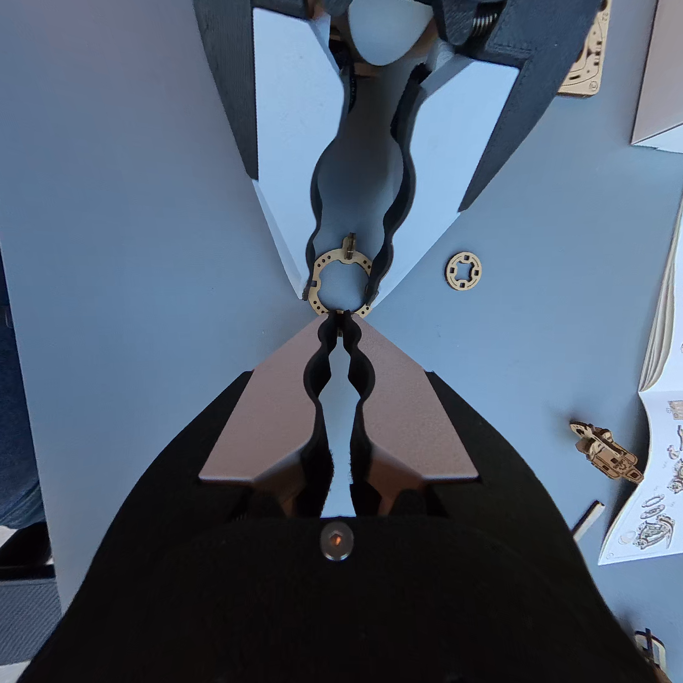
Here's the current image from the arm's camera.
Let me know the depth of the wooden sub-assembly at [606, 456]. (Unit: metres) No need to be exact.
Maybe 0.19 m.
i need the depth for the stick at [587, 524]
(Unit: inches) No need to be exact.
9 in, roughly.
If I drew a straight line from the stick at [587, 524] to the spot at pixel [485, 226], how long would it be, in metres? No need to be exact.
That's roughly 0.24 m.
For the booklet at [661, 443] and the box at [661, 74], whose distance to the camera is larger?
It's the booklet.
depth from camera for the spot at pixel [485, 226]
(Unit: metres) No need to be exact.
Roughly 0.17 m from the viewpoint.
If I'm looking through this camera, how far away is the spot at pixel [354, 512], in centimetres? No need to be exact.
It's roughly 19 cm from the lens.
